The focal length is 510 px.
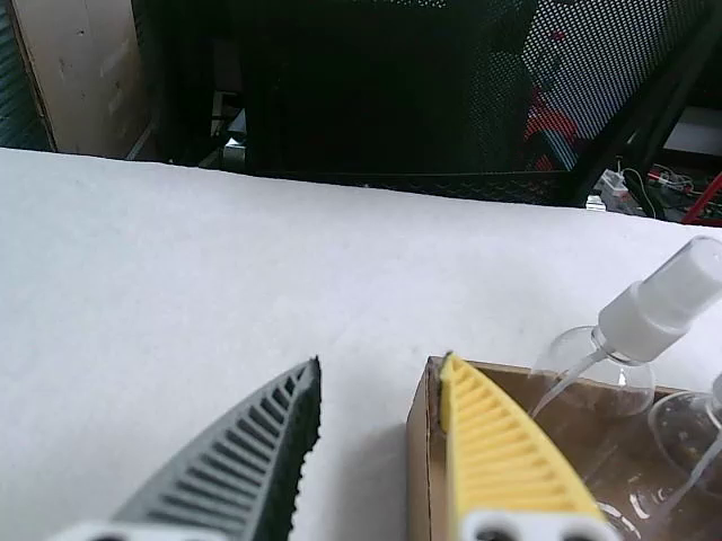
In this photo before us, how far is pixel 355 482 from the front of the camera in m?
0.234

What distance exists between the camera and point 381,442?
0.822 feet

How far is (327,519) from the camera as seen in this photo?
22.1 centimetres

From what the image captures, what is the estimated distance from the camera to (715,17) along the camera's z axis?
44.0cm

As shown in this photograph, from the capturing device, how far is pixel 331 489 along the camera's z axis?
0.230 metres
